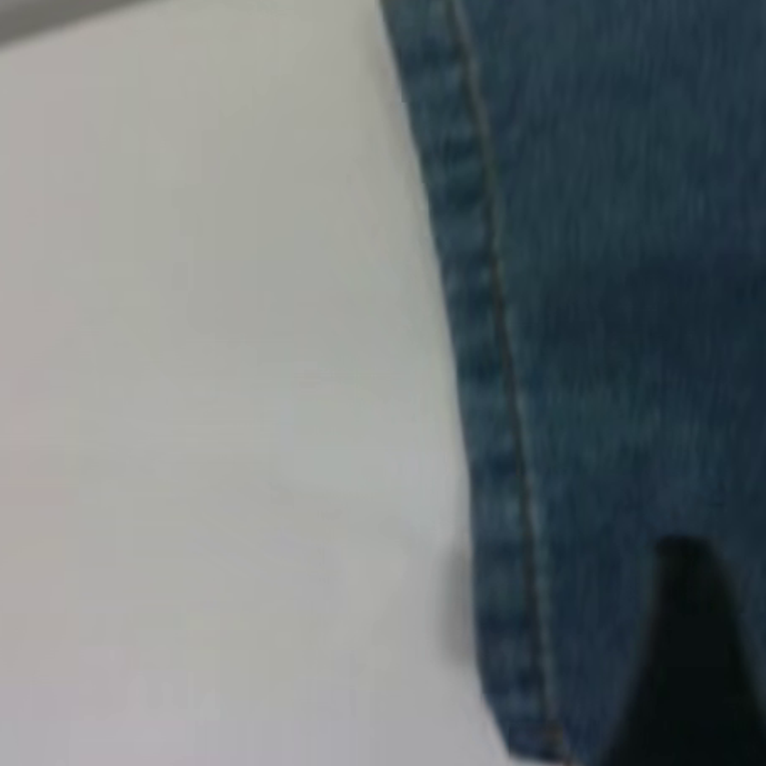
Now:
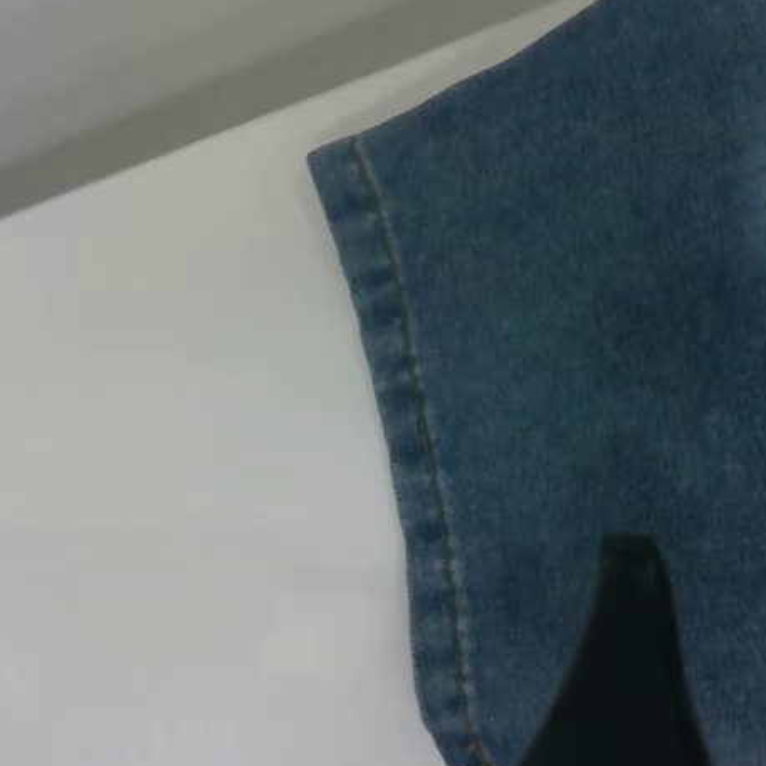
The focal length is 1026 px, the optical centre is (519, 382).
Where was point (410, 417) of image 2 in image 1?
[487, 324]
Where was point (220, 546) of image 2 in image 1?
[239, 473]
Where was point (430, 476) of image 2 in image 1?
[508, 398]
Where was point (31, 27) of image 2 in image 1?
out of view
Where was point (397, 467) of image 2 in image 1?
[466, 386]
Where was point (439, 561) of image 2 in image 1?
[513, 507]
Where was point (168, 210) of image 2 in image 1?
[196, 57]
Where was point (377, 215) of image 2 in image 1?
[463, 71]
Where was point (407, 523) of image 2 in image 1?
[473, 455]
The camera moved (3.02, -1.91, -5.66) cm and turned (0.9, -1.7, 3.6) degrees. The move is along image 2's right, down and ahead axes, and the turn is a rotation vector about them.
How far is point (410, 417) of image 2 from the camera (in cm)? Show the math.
Match in image 1: (487, 324)
Lens distortion: small
Without the rotation = (487, 324) rotated by (-0.9, 1.7, -3.6) degrees = (514, 341)
Parallax in x = 514 - 410 = 104 px
Pixels from centre = 514 - 519 = -5 px
Depth = (focal length · move right - pixels from centre · move ahead) / parallax = (1026 · 3.02 - (-5) · (-5.66)) / 104 = (3098.52 - 28.3) / 104 = 3070.22 / 104 = 29.5 cm
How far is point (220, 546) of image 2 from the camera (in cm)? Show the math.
Match in image 1: (239, 473)
Lens distortion: small
Without the rotation = (239, 473) rotated by (-0.9, 1.7, -3.6) degrees = (278, 505)
Parallax in x = 278 - 220 = 58 px
Pixels from centre = 278 - 519 = -241 px
Depth = (focal length · move right - pixels from centre · move ahead) / parallax = (1026 · 3.02 - (-241) · (-5.66)) / 58 = (3098.52 - 1364.06) / 58 = 1734.46 / 58 = 29.9 cm
